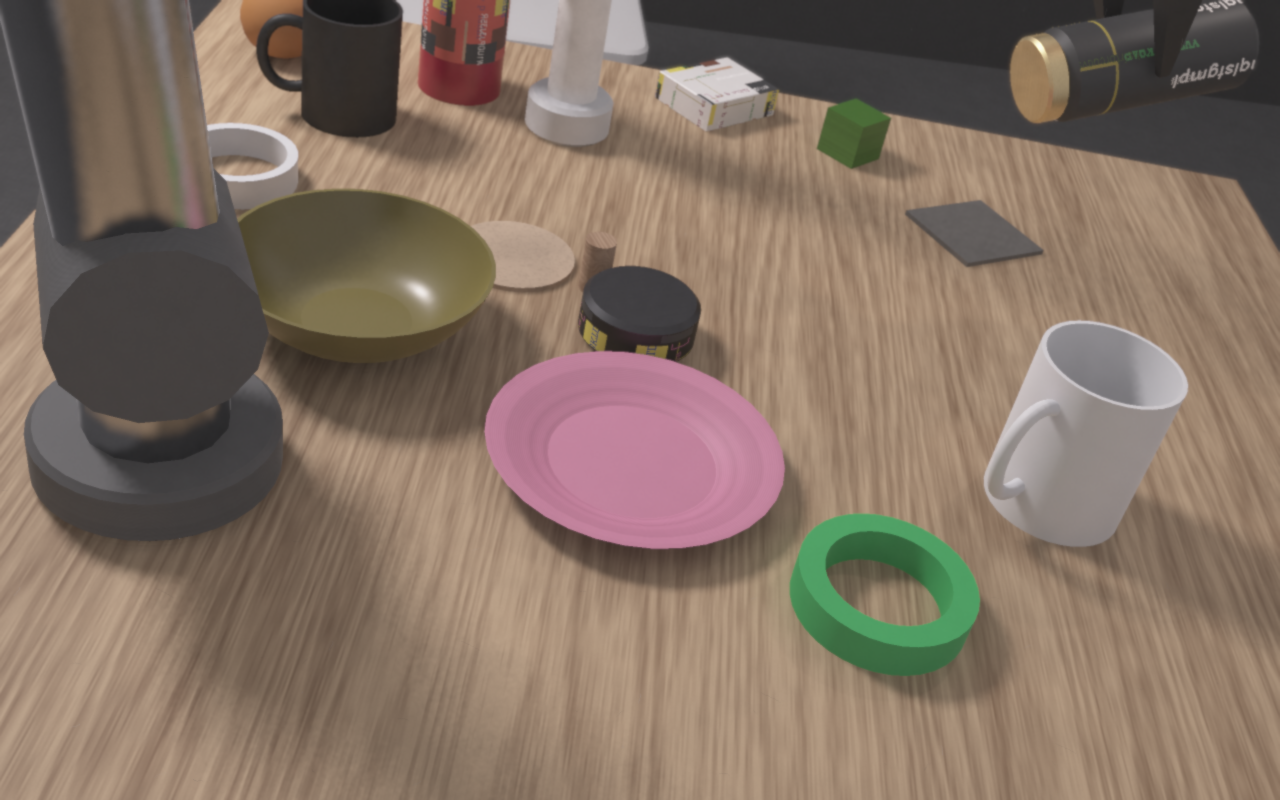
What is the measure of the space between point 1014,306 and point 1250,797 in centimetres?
47.2

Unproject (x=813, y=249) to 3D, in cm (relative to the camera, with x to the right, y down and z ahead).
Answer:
(14.4, -12.5, 111.8)

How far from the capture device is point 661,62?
10.997 ft

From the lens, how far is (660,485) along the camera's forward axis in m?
0.844

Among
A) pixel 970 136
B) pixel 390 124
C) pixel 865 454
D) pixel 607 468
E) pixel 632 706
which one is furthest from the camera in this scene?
pixel 970 136

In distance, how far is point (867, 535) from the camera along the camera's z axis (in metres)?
0.814

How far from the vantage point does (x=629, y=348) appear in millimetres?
932

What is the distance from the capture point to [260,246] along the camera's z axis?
928 millimetres

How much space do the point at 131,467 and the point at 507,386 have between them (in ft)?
0.788

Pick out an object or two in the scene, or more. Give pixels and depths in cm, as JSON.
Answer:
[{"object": "tile", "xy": [974, 233], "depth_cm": 117.8}, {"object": "cylinder", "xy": [596, 255], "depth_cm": 98.6}]

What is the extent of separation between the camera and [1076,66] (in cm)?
85.6

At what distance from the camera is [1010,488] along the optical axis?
2.810ft

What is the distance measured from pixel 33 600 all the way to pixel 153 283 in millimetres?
183

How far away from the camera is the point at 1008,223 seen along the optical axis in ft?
3.951

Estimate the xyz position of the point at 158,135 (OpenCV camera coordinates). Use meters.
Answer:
(-0.224, -0.123, 0.629)

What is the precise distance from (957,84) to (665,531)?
9.913 feet

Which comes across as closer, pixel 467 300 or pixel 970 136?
pixel 467 300

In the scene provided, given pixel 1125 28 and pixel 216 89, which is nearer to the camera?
pixel 1125 28
